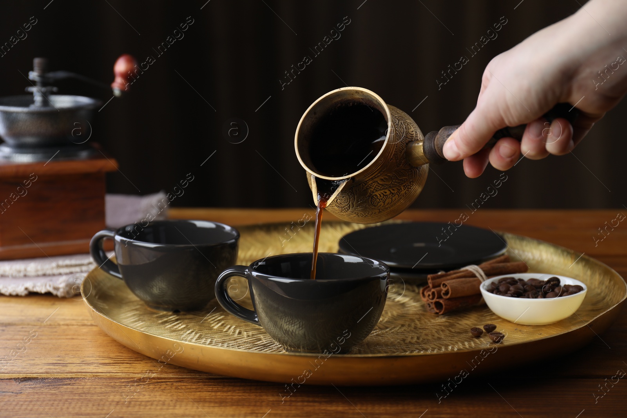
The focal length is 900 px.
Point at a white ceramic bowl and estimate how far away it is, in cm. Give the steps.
Position in the image: (533, 305)
Opposite edges: (486, 303), (582, 301)
Span in the image = √((582 − 486)² + (303 − 301)²) = 96 px
Real span ≈ 6.8 cm
Distance = focal length × real span ÷ span in the image = 900 × 6.8 ÷ 96 = 63.8 cm
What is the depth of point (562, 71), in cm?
58.3
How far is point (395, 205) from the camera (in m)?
0.652
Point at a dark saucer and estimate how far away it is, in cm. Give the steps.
Position in the image: (423, 247)
Opposite edges: (339, 245), (506, 247)
Span in the image = √((506 − 339)² + (247 − 245)²) = 167 px
Real span ≈ 14.8 cm
Distance = focal length × real span ÷ span in the image = 900 × 14.8 ÷ 167 = 79.8 cm
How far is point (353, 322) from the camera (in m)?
0.573
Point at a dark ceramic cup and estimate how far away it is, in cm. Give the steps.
Position in the image: (311, 300)
Opposite edges: (216, 295), (385, 303)
Span in the image = √((385 − 216)² + (303 − 295)²) = 169 px
Real span ≈ 10.8 cm
Distance = focal length × real span ÷ span in the image = 900 × 10.8 ÷ 169 = 57.5 cm
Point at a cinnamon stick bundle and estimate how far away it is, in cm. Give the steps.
Position in the image: (464, 285)
Opposite edges: (424, 301), (522, 262)
Span in the image = √((522 − 424)² + (301 − 262)²) = 105 px
Real span ≈ 8.0 cm
Distance = focal length × real span ÷ span in the image = 900 × 8.0 ÷ 105 = 68.6 cm
